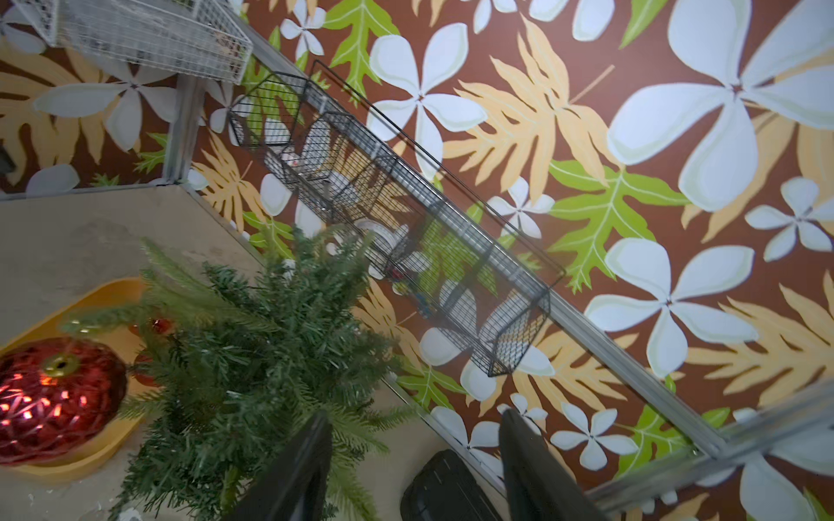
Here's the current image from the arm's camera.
fingertip line-up move for the yellow tray at <67, 467>	360 millimetres left; 226 millimetres down.
the yellow tray at <67, 467> depth along approach from the jaw tips	115 millimetres.
